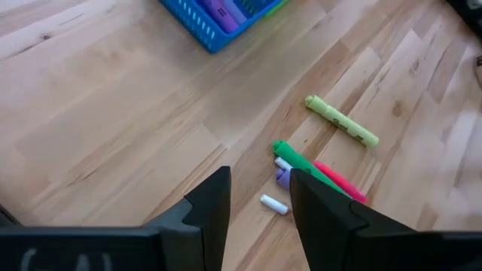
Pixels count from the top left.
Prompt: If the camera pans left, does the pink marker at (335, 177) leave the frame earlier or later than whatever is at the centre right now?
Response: earlier

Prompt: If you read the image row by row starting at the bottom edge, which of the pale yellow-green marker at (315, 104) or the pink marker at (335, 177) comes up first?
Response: the pink marker

